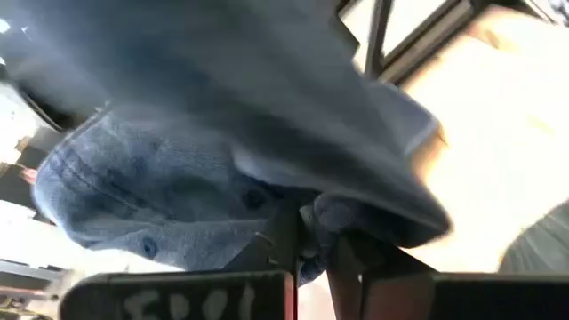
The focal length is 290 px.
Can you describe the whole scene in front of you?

A dark blue, denim-like piece of fabric fills much of the view, and part of it is blurred. Black gripper fingers are at the bottom edge, touching or holding the fabric. The background is very bright, with some dark bars near the top and a grey-green shape on the right.

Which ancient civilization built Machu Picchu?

Machu Picchu was built by the Inca.

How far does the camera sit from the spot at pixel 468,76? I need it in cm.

39.1

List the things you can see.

I can see blue fabric, black gripper fingers, dark bars, a bright pale surface and a grey-green shape at the right edge.

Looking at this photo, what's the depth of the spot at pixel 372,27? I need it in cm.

41.9

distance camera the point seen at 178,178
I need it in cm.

12.5

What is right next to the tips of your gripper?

Dark blue fabric

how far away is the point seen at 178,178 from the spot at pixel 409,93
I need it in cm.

42.3

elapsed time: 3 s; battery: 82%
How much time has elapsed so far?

3 seconds have elapsed.

